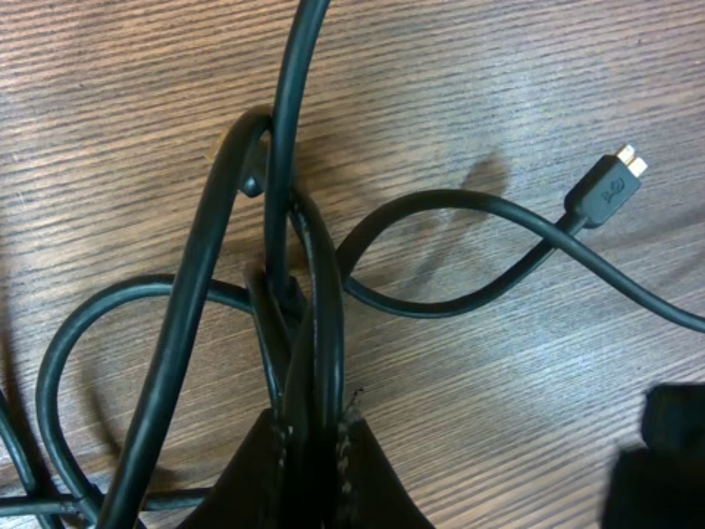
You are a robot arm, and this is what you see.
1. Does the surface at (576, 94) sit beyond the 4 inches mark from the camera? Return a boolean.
true
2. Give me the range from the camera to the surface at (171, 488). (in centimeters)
around 16.8 centimeters
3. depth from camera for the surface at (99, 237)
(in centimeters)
around 14.1 centimeters
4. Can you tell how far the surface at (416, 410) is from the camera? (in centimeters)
around 19.8 centimeters
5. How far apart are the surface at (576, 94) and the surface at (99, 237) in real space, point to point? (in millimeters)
around 182 millimeters
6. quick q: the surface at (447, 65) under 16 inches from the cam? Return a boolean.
true
